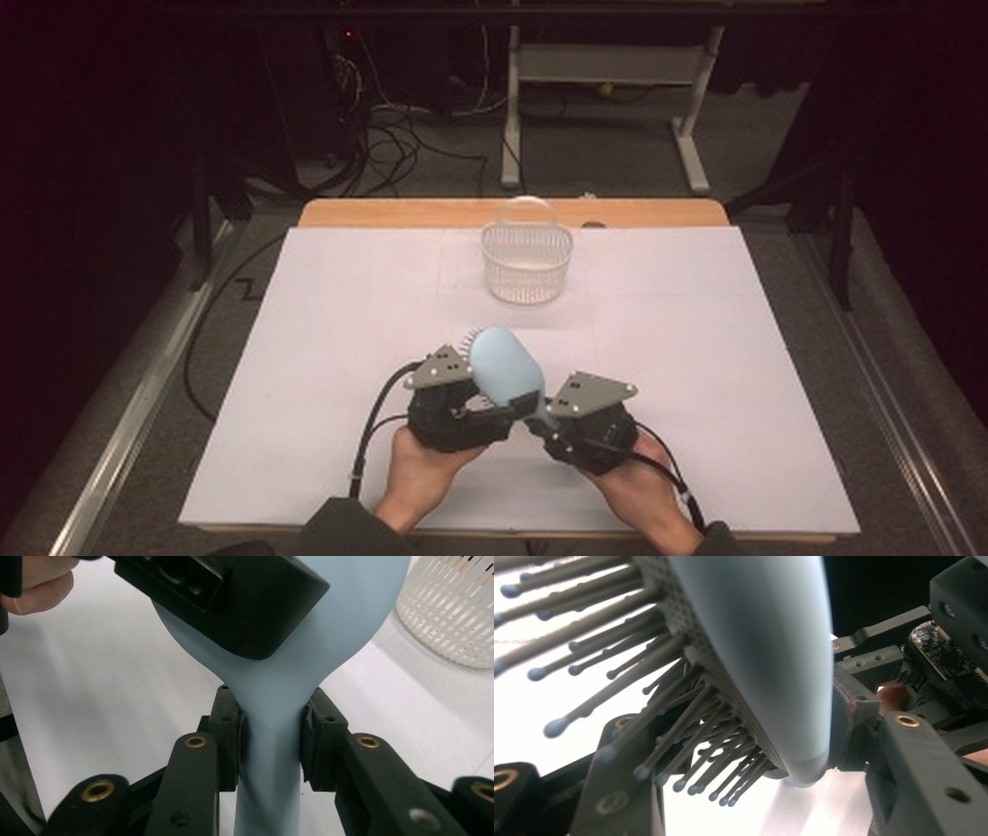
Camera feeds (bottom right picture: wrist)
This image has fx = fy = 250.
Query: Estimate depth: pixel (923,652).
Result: 11.7 centimeters
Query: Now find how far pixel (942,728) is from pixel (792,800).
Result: 13.0 centimeters
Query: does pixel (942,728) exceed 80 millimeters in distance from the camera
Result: yes
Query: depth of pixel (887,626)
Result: 13.4 centimeters
